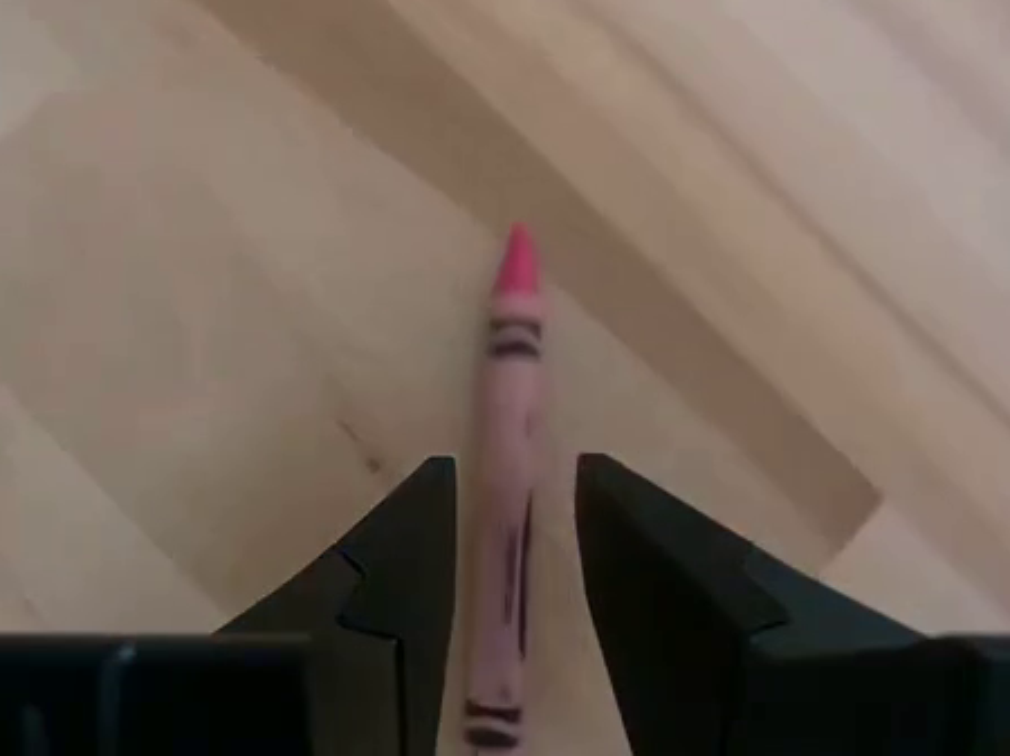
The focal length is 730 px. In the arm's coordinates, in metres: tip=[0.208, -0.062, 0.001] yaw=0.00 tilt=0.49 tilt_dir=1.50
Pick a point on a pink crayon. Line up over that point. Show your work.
Pink crayon: pixel (512, 476)
Going straight down, the gripper lands at: (517, 477)
Error right in the picture ≈ -0.001 m
Error up in the picture ≈ 0.000 m
Picture right, in the arm's axes = (cos(yaw), sin(yaw)) = (cos(0.00), sin(0.00)) = (1.000, 0.000)
Picture up, in the arm's axes = (-sin(yaw), cos(yaw)) = (0.000, 1.000)
Move = error right × picture right + error up × picture up = -0.001 × (1.000, 0.000) + 0.000 × (0.000, 1.000) = (-0.001, 0.000) m
Target = tip + move = (0.208, -0.062) + (-0.001, 0.000) = (0.207, -0.062) m
Distance to move = √((-0.001)² + 0.000²) = 0.001 m
Lined up before the move (within 0.02 m)? 0.001 < 0.02, so yes
